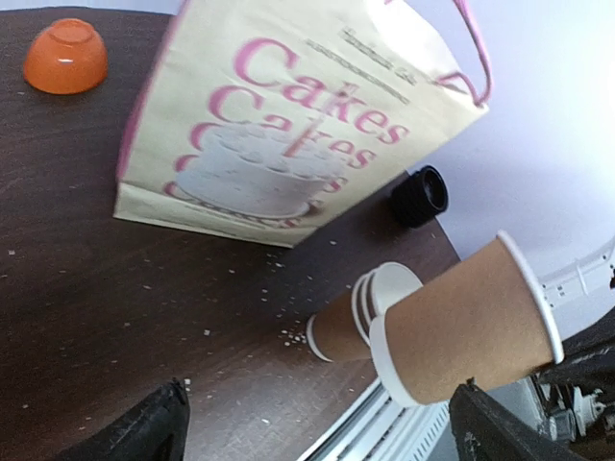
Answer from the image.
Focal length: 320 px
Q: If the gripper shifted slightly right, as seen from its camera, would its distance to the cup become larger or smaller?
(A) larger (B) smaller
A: B
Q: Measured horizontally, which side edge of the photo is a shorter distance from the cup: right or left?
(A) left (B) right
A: B
